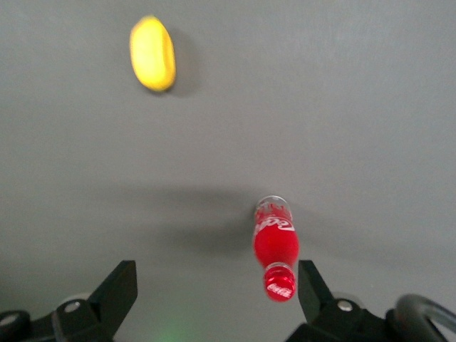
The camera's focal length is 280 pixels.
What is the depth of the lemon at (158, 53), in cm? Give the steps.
True size ≈ 5.4 cm
Opposite edges: (131, 57), (174, 51)
Apparent size = √((174 − 131)² + (57 − 51)²) = 43 px
Distance from the camera = focal length × true size ÷ apparent size = 280 × 5.4 ÷ 43 = 35.2 cm
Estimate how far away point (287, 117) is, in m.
0.38
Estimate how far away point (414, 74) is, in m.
0.35
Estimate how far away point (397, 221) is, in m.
0.40
